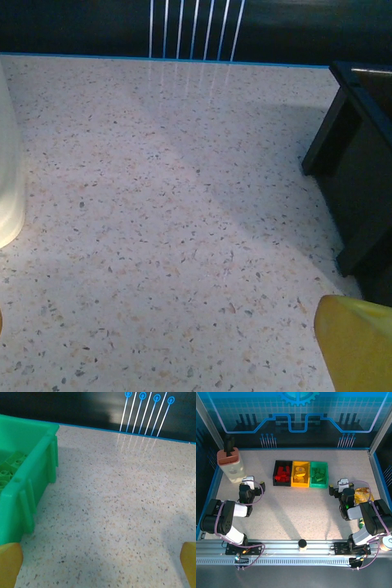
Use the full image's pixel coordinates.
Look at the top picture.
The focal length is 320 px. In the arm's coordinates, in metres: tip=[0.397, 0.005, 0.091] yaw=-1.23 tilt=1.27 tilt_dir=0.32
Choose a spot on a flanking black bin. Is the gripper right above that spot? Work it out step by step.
Flanking black bin: at (368, 163)
Going straight down, the gripper lands at: (146, 388)
Error right in the picture ≈ 0.124 m
Error up in the picture ≈ 0.102 m
Picture right, in the arm's axes = (cos(yaw), sin(yaw)) = (cos(-1.23), sin(-1.23)) = (0.334, -0.942)
Picture up, in the arm's axes = (-sin(yaw), cos(yaw)) = (0.942, 0.334)
Move = error right × picture right + error up × picture up = 0.124 × (0.334, -0.942) + 0.102 × (0.942, 0.334) = (0.137, -0.083) m
New position = tip + move = (0.397, 0.005) + (0.137, -0.083) = (0.534, -0.078) m
Distance to move = √(0.137² + (-0.083)²) = 0.160 m
Lined up (within 0.02 m)? 0.160 ≥ 0.02, so no
